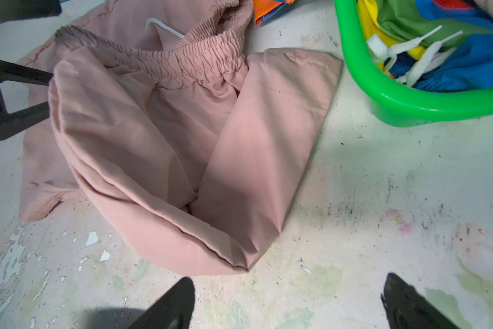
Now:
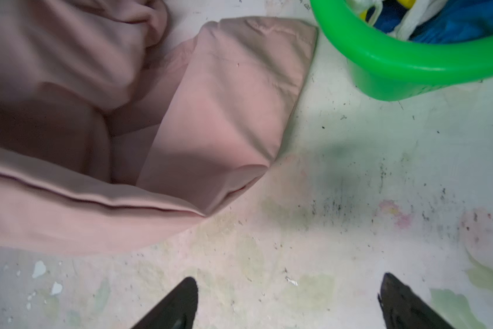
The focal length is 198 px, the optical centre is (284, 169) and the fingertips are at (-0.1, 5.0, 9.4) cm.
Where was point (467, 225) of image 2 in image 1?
[460, 236]
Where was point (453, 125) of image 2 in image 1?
[453, 152]
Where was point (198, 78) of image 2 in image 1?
[247, 100]
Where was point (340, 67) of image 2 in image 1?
[359, 95]
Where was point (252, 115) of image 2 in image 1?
[288, 132]
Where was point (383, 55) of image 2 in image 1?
[394, 96]
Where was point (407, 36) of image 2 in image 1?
[414, 81]
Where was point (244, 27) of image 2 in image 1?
[284, 59]
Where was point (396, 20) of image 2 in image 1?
[407, 67]
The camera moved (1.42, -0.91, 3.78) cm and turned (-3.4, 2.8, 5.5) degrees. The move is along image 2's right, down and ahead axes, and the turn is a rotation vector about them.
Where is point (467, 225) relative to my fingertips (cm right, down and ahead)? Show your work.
Same point in image 1: (460, 236)
Lens distortion: small
With the camera's turn undone = (460, 236) rotated by (3.4, -2.8, -5.5) degrees = (446, 205)
Disparity in x = 446 − 467 = -21 px
Pixels from centre = 446 − 284 = 162 px
Depth = (focal length × move right − pixels from centre × move ahead) / disparity = (198 × 1.42 − 162 × 3.78) / (-21) = (281.16 − 612.36) / (-21) = -331.2 / (-21) = 15.8 cm
Right of the camera ≈ 14.7 cm
Down from the camera ≈ 4.2 cm
Offset = (right, down, depth) − fingertips = (14.7, 4.2, 15.8) − (-0.1, 5.0, 9.4) = (14.8, -0.8, 6.4) cm
Between the fingers? no
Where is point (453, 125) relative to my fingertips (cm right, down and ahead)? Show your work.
Same point in image 1: (453, 152)
Lens distortion: small
With the camera's turn undone = (453, 152) rotated by (3.4, -2.8, -5.5) degrees = (436, 126)
Disparity in x = 436 − 453 = -17 px
Pixels from centre = 436 − 284 = 152 px
Depth = (focal length × move right − pixels from centre × move ahead) / disparity = (198 × 1.42 − 152 × 3.78) / (-17) = (281.16 − 574.56) / (-17) = -293.4 / (-17) = 17.3 cm
Right of the camera ≈ 14.8 cm
Down from the camera ≈ -3.6 cm
Offset = (right, down, depth) − fingertips = (14.8, -3.6, 17.3) − (-0.1, 5.0, 9.4) = (14.9, -8.6, 7.9) cm
Between the fingers? no
